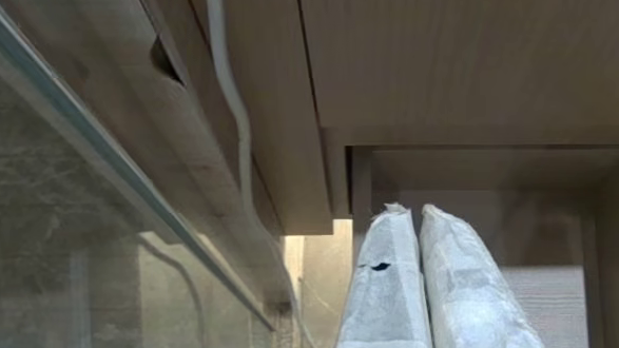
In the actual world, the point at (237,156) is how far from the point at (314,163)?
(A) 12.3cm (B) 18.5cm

(A)

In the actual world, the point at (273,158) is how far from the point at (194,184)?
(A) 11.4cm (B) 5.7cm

(A)

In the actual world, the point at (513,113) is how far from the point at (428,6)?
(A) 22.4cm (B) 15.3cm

(B)

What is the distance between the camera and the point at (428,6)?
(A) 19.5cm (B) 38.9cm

(B)

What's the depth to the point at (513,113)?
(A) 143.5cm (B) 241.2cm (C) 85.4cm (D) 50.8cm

(D)

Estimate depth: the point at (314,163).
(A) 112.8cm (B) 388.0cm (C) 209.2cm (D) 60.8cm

(D)

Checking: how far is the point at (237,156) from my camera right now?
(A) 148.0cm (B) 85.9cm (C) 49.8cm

(C)

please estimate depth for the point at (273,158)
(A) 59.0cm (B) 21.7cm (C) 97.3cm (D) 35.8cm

(A)

